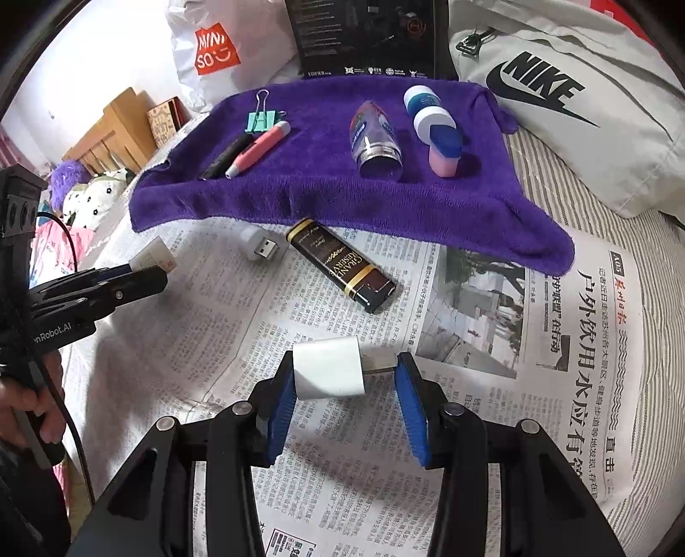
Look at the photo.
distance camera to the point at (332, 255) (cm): 15.4
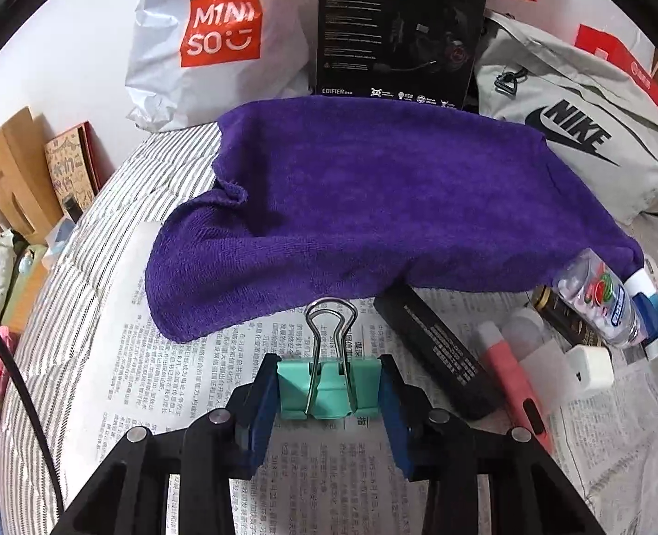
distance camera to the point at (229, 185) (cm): 14.7
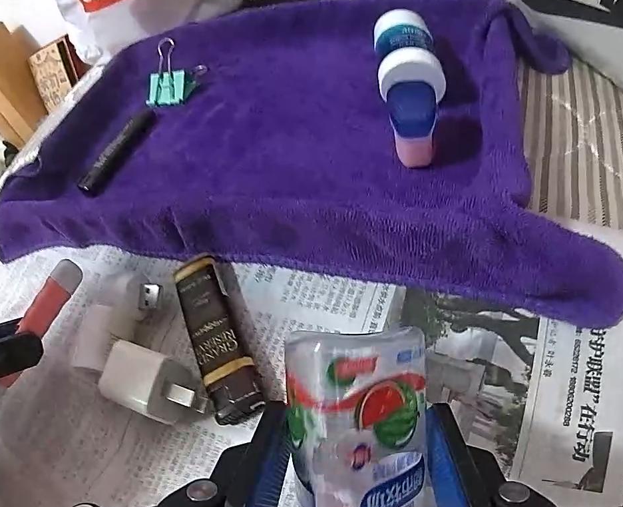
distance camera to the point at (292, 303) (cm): 17.4
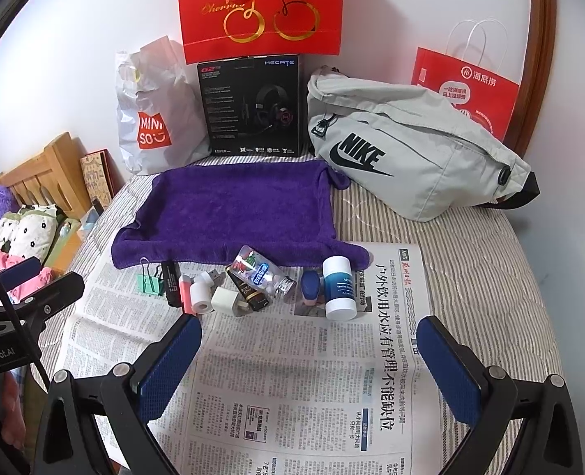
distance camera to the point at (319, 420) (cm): 20.5
